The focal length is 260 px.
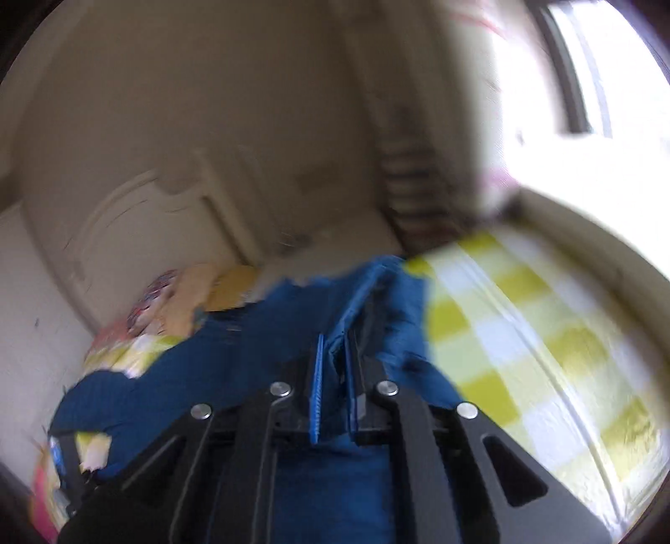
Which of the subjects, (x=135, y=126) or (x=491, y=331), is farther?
(x=135, y=126)

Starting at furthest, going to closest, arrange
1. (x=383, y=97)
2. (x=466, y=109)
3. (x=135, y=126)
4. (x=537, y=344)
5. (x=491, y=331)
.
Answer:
(x=135, y=126)
(x=383, y=97)
(x=466, y=109)
(x=491, y=331)
(x=537, y=344)

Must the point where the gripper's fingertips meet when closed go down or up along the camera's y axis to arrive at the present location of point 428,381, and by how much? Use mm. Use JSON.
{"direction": "down", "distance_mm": 41}

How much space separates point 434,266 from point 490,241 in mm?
93

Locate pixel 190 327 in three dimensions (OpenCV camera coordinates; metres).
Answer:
(-0.526, 0.189, 0.836)

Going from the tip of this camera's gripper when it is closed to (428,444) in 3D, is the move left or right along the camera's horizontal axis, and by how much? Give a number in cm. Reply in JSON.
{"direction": "right", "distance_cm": 2.2}

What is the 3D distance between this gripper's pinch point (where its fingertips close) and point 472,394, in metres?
0.133

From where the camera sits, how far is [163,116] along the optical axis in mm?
810

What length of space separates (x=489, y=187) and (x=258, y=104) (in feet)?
2.996

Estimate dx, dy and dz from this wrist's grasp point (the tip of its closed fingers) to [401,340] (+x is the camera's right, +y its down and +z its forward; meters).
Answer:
(0.057, 0.018, 0.084)

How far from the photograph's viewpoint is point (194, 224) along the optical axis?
41.41 inches

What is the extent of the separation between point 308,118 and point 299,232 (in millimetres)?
488

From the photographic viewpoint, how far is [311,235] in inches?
41.27

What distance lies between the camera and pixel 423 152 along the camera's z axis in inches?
24.35

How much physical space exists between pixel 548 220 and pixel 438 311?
0.698 ft

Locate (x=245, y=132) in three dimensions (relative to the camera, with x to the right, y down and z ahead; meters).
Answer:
(-0.356, -0.575, 0.883)

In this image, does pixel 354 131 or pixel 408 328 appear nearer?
pixel 408 328

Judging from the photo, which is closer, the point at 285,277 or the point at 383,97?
the point at 383,97

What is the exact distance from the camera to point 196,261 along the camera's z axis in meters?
1.139

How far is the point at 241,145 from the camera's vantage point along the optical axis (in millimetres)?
910

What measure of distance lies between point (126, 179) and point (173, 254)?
494 millimetres

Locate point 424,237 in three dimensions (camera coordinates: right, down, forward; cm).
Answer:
(27.1, -11.6, 74.6)

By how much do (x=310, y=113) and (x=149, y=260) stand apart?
1.086m

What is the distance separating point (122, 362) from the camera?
16.63 inches

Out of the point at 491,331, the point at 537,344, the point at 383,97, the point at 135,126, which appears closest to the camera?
the point at 537,344

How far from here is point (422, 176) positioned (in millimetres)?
656

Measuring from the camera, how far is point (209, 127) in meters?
0.861
